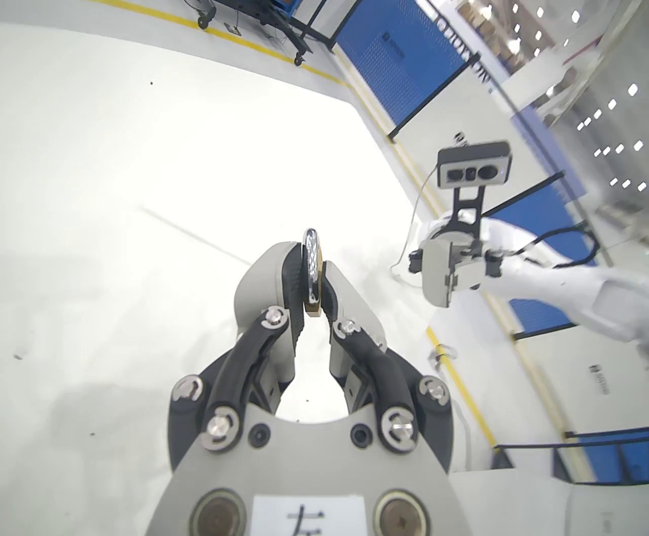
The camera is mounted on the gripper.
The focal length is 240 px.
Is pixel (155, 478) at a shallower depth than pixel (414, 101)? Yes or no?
yes

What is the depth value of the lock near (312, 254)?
11.8 cm

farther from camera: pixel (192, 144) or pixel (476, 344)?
pixel (476, 344)

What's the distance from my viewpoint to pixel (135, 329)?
19.2 cm

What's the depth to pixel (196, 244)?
25.0 cm

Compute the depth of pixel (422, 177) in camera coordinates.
294.6 cm

